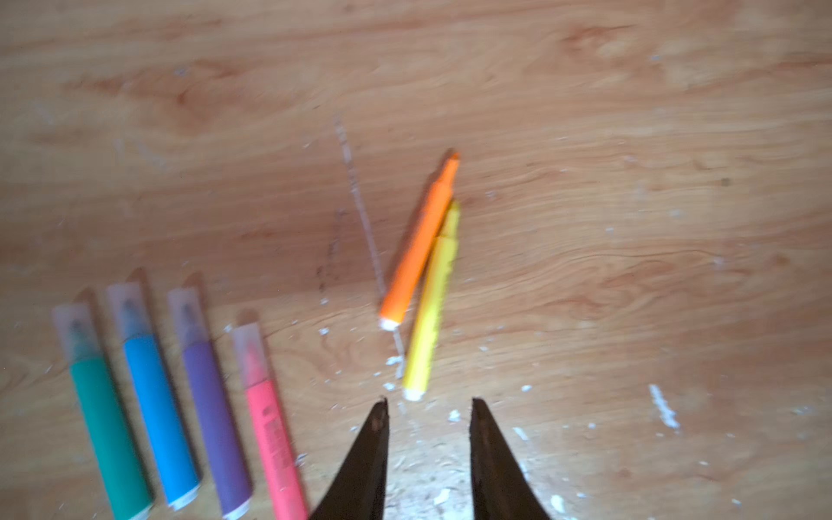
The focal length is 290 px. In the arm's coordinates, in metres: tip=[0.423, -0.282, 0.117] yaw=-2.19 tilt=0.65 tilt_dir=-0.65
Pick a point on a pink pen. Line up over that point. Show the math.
Pink pen: at (264, 407)
Where the gripper would land: (416, 365)
Offset right in the image ≈ -0.094 m
Offset up in the image ≈ -0.023 m
Image right, in the arm's axes = (cos(yaw), sin(yaw)) = (cos(-2.19), sin(-2.19)) = (-0.580, -0.814)
Image up, in the arm's axes = (-sin(yaw), cos(yaw)) = (0.814, -0.580)
Move = offset right * image right + offset up * image up = -0.094 * (-0.580, -0.814) + (-0.023) * (0.814, -0.580) = (0.036, 0.090) m
New position = tip + move = (0.423, -0.282) + (0.036, 0.090) = (0.459, -0.192) m
Distance to move = sqrt(0.036^2 + 0.090^2) = 0.097 m
Lined up already (within 0.02 m)? 0.097 >= 0.02, so no
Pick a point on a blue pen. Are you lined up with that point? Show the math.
Blue pen: at (160, 414)
Where the gripper would land: (416, 365)
Offset right in the image ≈ -0.156 m
Offset up in the image ≈ -0.025 m
Image right, in the arm's axes = (cos(yaw), sin(yaw)) = (cos(-2.19), sin(-2.19)) = (-0.580, -0.814)
Image up, in the arm's axes = (-sin(yaw), cos(yaw)) = (0.814, -0.580)
Move = offset right * image right + offset up * image up = -0.156 * (-0.580, -0.814) + (-0.025) * (0.814, -0.580) = (0.070, 0.141) m
New position = tip + move = (0.423, -0.282) + (0.070, 0.141) = (0.493, -0.141) m
Distance to move = sqrt(0.070^2 + 0.141^2) = 0.157 m
Lined up (within 0.02 m)? 0.157 >= 0.02, so no
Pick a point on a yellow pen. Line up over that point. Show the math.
Yellow pen: at (429, 318)
Where the gripper would land: (416, 365)
Offset right in the image ≈ 0.008 m
Offset up in the image ≈ 0.027 m
Image right, in the arm's axes = (cos(yaw), sin(yaw)) = (cos(-2.19), sin(-2.19)) = (-0.580, -0.814)
Image up, in the arm's axes = (-sin(yaw), cos(yaw)) = (0.814, -0.580)
Move = offset right * image right + offset up * image up = 0.008 * (-0.580, -0.814) + 0.027 * (0.814, -0.580) = (0.017, -0.022) m
New position = tip + move = (0.423, -0.282) + (0.017, -0.022) = (0.440, -0.304) m
Distance to move = sqrt(0.017^2 + (-0.022)^2) = 0.028 m
Lined up already (within 0.02 m)? 0.028 >= 0.02, so no
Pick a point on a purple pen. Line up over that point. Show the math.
Purple pen: at (221, 439)
Where the gripper would land: (416, 365)
Offset right in the image ≈ -0.120 m
Offset up in the image ≈ -0.040 m
Image right, in the arm's axes = (cos(yaw), sin(yaw)) = (cos(-2.19), sin(-2.19)) = (-0.580, -0.814)
Image up, in the arm's axes = (-sin(yaw), cos(yaw)) = (0.814, -0.580)
Move = offset right * image right + offset up * image up = -0.120 * (-0.580, -0.814) + (-0.040) * (0.814, -0.580) = (0.037, 0.121) m
New position = tip + move = (0.423, -0.282) + (0.037, 0.121) = (0.460, -0.161) m
Distance to move = sqrt(0.037^2 + 0.121^2) = 0.127 m
Lined up already (within 0.02 m)? 0.127 >= 0.02, so no
